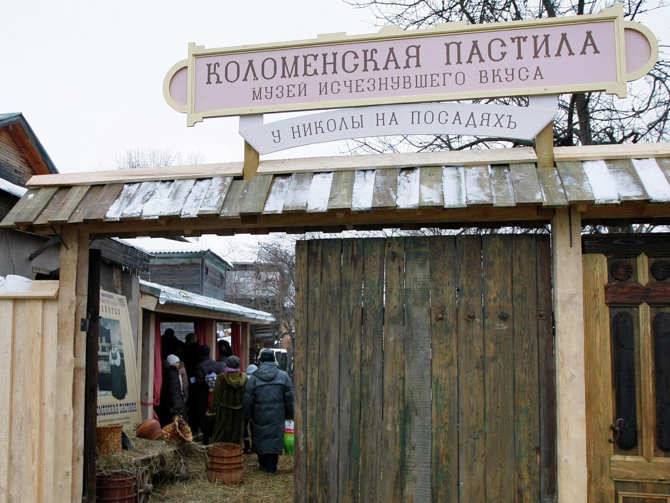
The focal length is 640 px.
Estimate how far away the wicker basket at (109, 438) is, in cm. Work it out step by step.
Opposite edges: (109, 424), (109, 455)
Physical size ≈ 32.5 cm
Size in the image = 455 - 424 = 31 px
Distance = focal length × physical size / size in the image = 640 × 32.5 / 31 = 671.0 cm
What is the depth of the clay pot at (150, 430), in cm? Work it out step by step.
Opposite edges: (136, 430), (161, 430)
Physical size ≈ 32.2 cm
Size in the image = 161 - 136 = 25 px
Distance = focal length × physical size / size in the image = 640 × 32.2 / 25 = 824.3 cm
